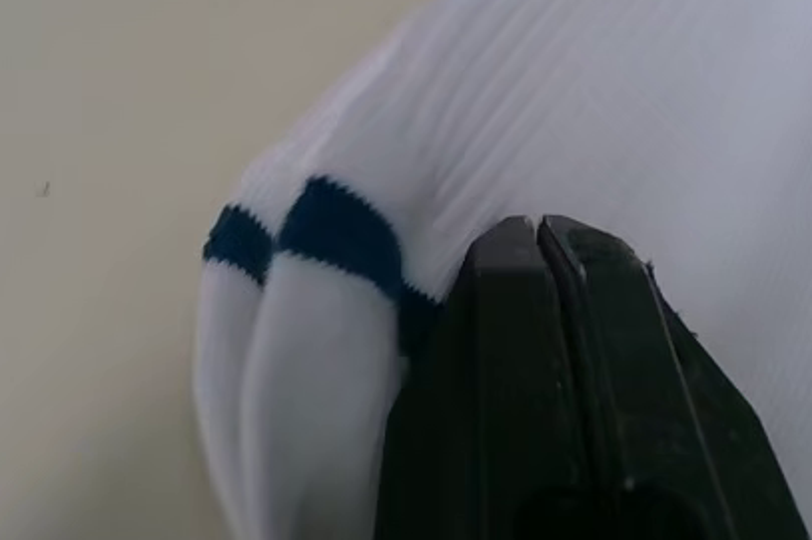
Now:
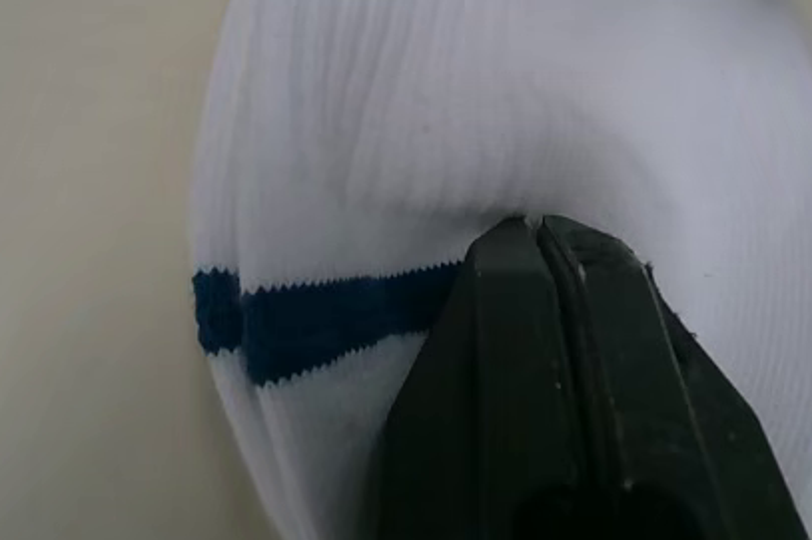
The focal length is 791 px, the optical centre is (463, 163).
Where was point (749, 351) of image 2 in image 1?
out of view
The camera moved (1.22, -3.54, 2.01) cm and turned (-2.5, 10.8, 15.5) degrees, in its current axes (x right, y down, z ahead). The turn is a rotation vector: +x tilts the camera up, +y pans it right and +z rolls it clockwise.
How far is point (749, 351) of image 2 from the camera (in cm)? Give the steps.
In image 1: out of view, so can't triangulate
Depth ~ 10.0 cm
